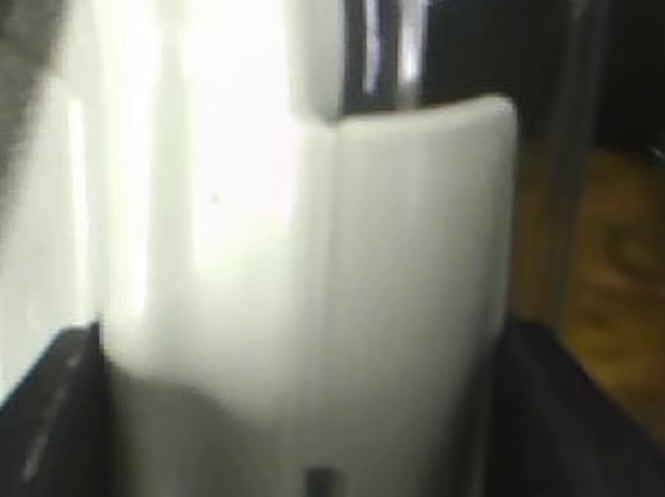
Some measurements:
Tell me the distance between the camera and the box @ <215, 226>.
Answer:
Somewhere near 3.8 inches.
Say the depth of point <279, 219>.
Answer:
The camera is 3.7 inches from point <279, 219>.
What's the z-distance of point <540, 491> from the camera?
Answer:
3.7 inches, roughly.
